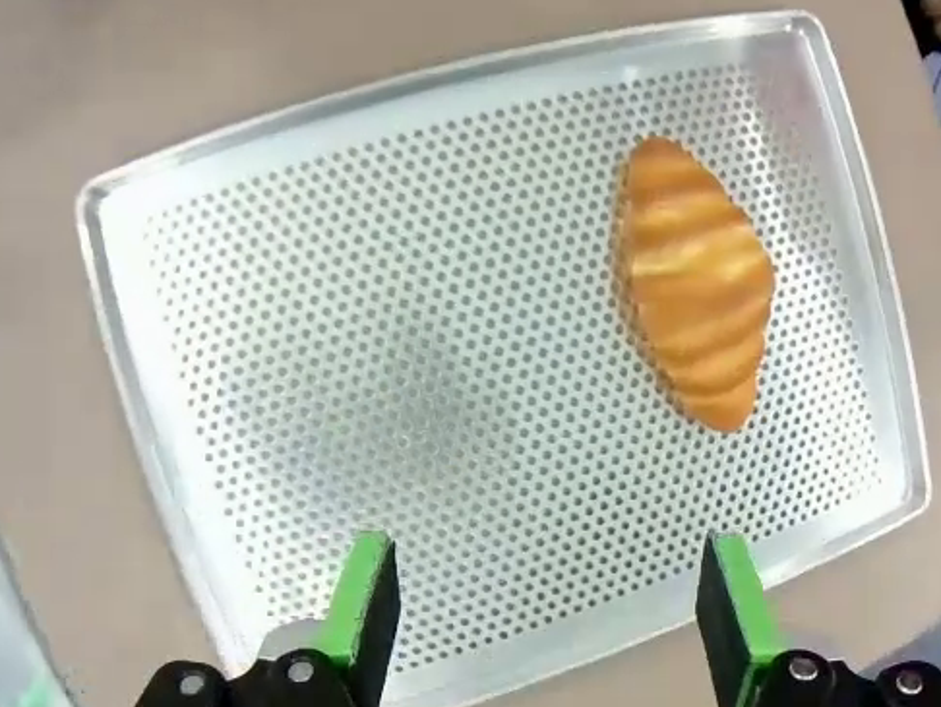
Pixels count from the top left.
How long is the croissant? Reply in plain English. Estimated 5.5 inches.
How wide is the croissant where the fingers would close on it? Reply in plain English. It's about 2.8 inches across.
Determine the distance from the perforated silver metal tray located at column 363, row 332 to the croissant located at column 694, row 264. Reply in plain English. I'd say 6.1 inches.
